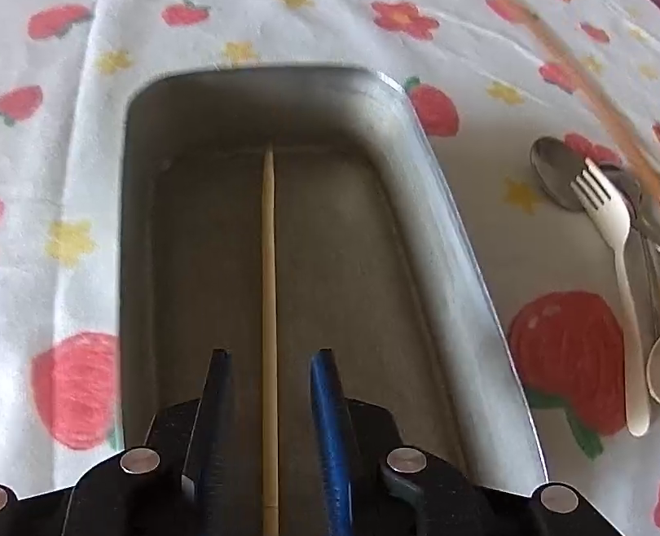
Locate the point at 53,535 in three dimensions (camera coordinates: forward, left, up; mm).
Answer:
(65, 44, -45)

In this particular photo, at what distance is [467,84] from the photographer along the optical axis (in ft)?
1.02

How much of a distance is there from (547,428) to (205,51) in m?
0.29

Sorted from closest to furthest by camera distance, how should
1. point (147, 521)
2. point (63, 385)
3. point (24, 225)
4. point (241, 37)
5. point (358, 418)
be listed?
point (147, 521) → point (358, 418) → point (63, 385) → point (24, 225) → point (241, 37)

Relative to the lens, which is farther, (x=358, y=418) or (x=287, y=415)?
(x=287, y=415)

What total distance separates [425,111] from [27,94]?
0.24m

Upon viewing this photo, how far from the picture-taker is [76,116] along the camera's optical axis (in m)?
0.25

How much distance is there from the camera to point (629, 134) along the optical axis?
32.2cm

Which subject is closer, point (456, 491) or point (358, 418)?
point (456, 491)

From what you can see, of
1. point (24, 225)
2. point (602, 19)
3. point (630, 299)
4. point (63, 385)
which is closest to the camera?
point (63, 385)

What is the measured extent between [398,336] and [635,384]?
0.13m

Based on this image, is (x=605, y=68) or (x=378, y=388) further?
(x=605, y=68)

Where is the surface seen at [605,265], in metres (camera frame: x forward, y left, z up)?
(0.251, -0.155, 0.000)

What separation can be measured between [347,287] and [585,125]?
0.743 feet

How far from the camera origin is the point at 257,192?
0.771 ft

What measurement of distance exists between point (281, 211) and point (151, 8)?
208 mm

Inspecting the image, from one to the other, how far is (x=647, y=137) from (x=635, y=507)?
0.900 ft

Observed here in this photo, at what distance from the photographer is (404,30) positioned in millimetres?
335

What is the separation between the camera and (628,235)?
0.808ft

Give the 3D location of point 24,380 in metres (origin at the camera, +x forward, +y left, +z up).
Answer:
(0.172, 0.122, -0.047)

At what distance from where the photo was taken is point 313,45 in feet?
1.01

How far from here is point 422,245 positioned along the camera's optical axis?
0.21 meters

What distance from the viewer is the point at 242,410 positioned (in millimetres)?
184
